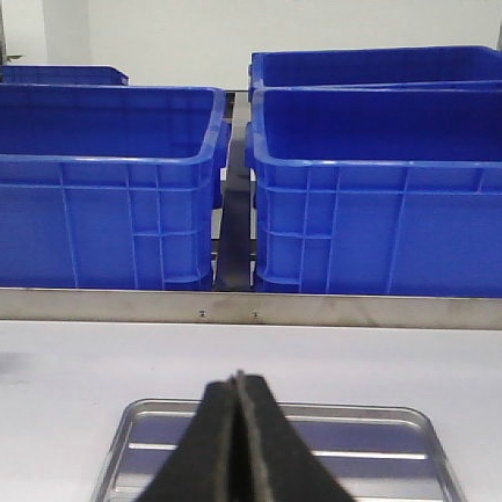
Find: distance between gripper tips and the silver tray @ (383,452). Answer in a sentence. The straight-line distance between the gripper tips and the silver tray is 33.4 cm.
